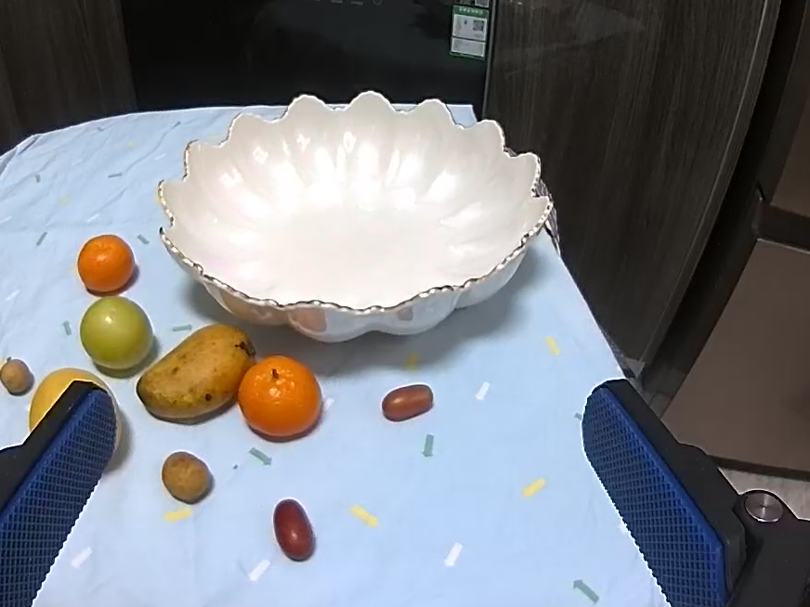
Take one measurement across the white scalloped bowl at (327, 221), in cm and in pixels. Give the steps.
Actual size ≈ 26.9 cm
Edges: (168, 227), (551, 205)
Size in pixels = √((551 - 168)² + (227 - 205)²) = 384 px
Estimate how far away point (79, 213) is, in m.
0.494
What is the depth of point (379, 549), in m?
0.252
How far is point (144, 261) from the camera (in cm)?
44.3
